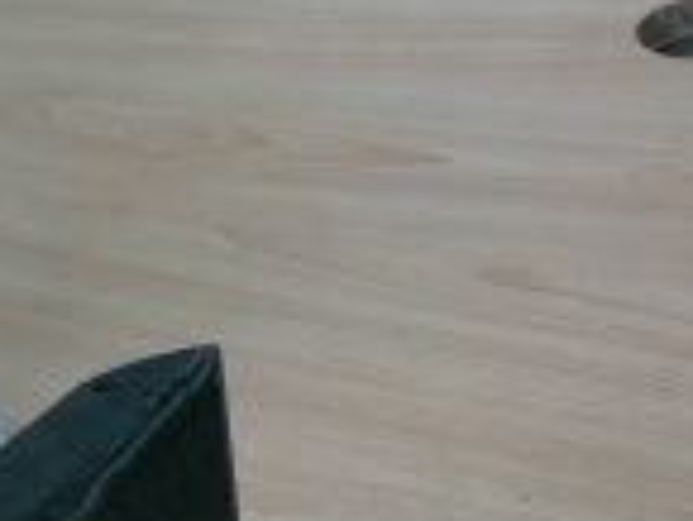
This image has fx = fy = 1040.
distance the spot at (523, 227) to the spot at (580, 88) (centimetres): 8.2
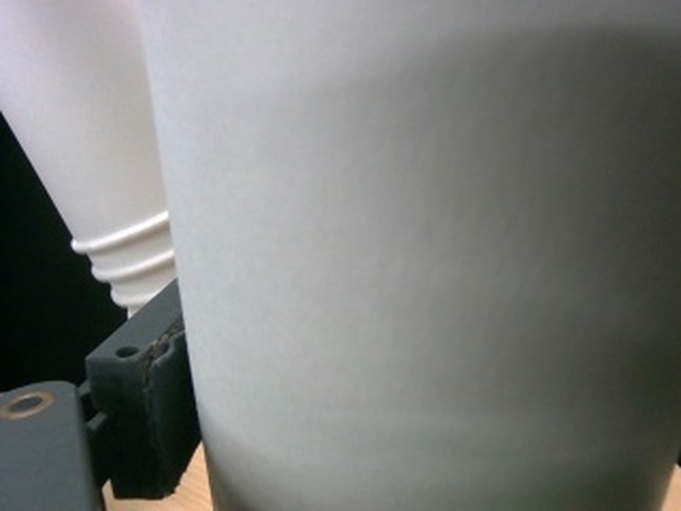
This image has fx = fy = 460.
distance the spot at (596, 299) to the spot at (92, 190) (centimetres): 19.7
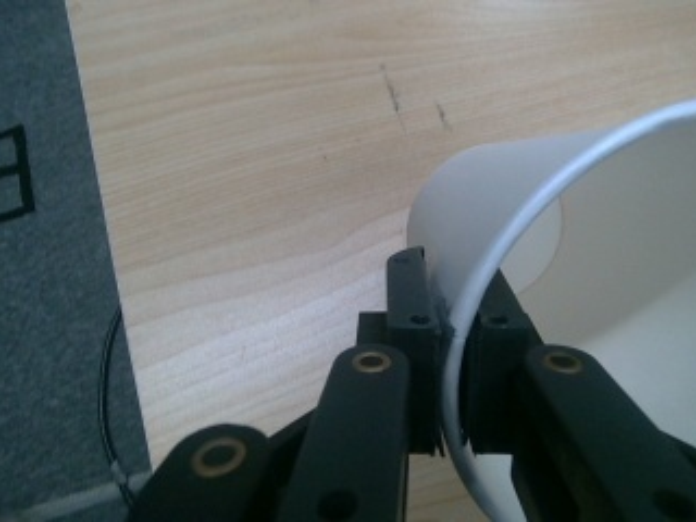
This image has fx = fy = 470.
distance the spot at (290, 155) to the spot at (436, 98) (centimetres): 8.1
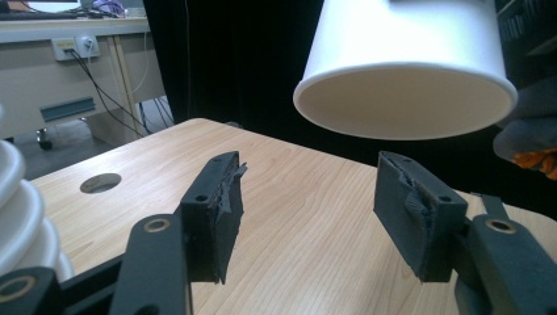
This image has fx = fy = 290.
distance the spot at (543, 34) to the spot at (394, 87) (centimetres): 6.5
